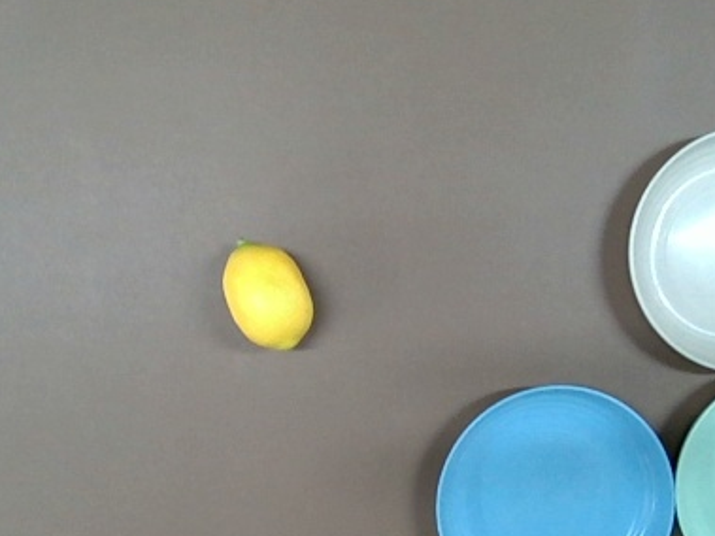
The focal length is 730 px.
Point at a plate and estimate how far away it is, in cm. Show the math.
Location: (553, 506)
Endpoints: (444, 466), (668, 534)
Size in the image = √((668 - 444)² + (534 - 466)²) = 234 px
True size ≈ 19.6 cm
Distance from the camera = focal length × true size / size in the image = 730 × 19.6 / 234 = 61.1 cm
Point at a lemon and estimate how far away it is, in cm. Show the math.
Location: (268, 299)
Endpoints: (267, 246), (267, 348)
Size in the image = 348 - 246 = 102 px
True size ≈ 7.8 cm
Distance from the camera = focal length × true size / size in the image = 730 × 7.8 / 102 = 55.8 cm
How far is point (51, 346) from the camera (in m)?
0.604
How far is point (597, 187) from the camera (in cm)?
60.4
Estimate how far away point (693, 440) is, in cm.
60.3
